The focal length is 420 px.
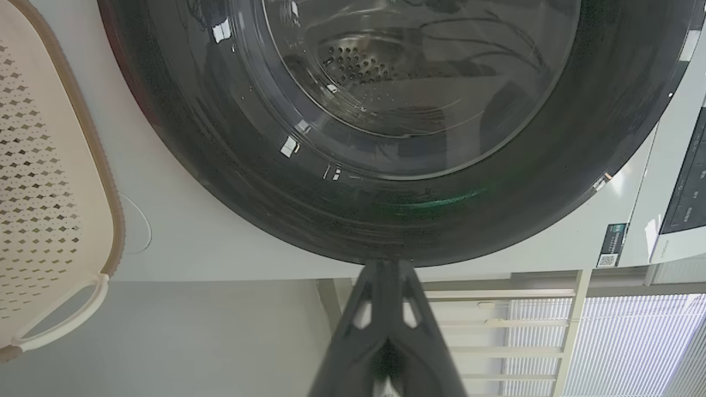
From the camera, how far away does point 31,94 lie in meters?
0.42

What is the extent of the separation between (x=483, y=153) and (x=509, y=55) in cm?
9.7

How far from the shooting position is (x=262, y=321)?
1182 millimetres

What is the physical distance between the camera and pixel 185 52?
0.37m

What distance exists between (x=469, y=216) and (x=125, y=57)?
1.120 ft

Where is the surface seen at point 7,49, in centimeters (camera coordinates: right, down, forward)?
(-32.1, -13.9, 40.0)

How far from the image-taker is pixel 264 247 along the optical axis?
1.698 ft

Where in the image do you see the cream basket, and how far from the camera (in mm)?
[86, 189], 454 mm

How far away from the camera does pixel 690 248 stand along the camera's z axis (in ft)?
1.45

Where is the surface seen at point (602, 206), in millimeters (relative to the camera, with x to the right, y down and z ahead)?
(268, 9, 427)

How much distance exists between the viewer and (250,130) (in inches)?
16.02

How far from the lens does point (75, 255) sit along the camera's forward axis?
0.45 meters

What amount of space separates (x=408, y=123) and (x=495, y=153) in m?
0.09

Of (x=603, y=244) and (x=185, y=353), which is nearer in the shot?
(x=603, y=244)

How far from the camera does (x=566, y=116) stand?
0.35m

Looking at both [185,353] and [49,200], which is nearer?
[49,200]

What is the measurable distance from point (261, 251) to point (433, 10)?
336 mm
